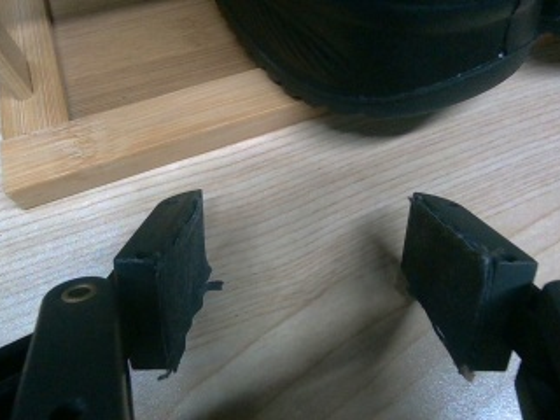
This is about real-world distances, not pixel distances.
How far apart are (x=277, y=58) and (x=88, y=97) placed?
0.066 meters

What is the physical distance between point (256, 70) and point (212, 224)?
0.055 m

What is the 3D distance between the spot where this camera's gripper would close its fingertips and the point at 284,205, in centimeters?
1.1

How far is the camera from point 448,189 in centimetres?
12.1

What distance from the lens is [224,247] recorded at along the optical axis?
0.109 metres

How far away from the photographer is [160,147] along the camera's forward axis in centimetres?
11.5

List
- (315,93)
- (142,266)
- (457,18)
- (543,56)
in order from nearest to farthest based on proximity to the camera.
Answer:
(142,266) < (457,18) < (315,93) < (543,56)

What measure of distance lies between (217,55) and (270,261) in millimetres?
82

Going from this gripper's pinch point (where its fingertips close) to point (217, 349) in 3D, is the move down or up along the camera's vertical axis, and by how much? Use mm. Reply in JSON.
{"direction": "down", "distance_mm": 28}

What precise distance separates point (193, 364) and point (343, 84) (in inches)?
3.28

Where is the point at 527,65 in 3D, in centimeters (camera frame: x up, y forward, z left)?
(5.6, 15.0, -9.7)

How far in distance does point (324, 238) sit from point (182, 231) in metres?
0.049

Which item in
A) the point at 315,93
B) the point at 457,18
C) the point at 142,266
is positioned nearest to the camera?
the point at 142,266

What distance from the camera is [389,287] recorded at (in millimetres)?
105

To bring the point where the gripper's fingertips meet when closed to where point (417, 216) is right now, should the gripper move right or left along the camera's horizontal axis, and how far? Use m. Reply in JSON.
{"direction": "right", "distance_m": 0.024}

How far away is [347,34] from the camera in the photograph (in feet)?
0.311

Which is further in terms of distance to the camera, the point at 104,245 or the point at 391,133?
the point at 391,133

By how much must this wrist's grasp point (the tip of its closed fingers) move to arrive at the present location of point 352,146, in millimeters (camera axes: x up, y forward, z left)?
(29, 14, -17)

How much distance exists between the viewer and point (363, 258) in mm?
109

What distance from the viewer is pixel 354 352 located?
0.096 m

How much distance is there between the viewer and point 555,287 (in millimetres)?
63

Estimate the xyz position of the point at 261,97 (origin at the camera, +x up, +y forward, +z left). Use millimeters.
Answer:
(37, 124, 6)

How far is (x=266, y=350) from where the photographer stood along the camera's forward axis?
3.77 inches

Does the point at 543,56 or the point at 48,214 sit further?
the point at 543,56

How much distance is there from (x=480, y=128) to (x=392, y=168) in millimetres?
38

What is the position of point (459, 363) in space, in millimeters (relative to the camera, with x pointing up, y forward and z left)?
(-29, 72, -34)

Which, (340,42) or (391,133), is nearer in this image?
(340,42)
